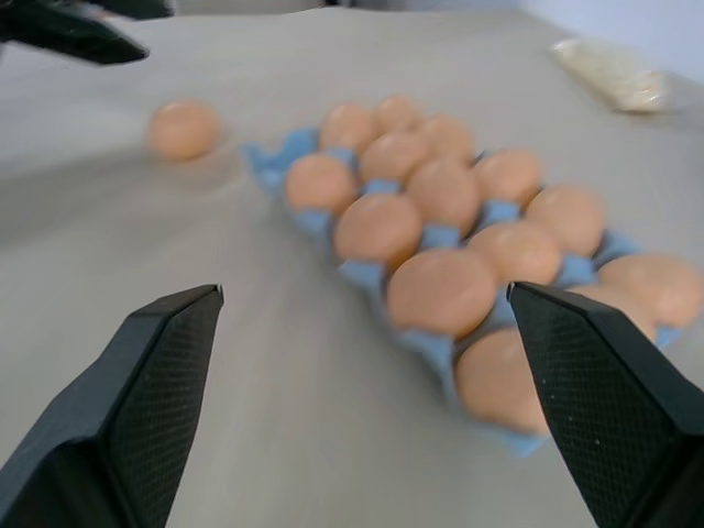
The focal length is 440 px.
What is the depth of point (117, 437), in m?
0.06
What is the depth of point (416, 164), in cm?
25.2
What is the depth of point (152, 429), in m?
0.07
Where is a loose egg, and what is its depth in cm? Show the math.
Location: (184, 129)
Endpoints: (185, 100), (185, 162)
Size in pixels = 162 − 100 = 62 px
Actual size ≈ 4.3 cm
Depth = focal length × actual size ÷ size in pixels = 440 × 4.3 ÷ 62 = 30.5 cm
